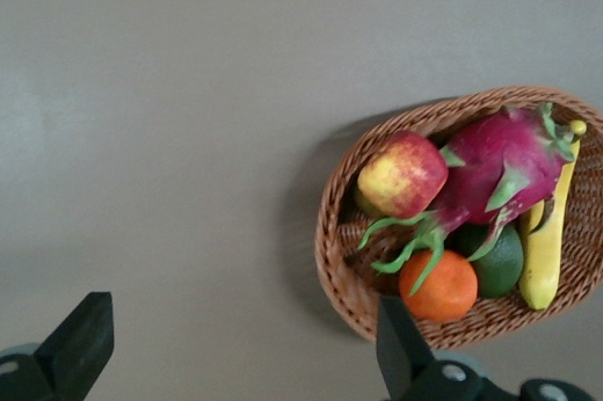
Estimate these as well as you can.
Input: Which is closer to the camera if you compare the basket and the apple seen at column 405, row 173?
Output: apple
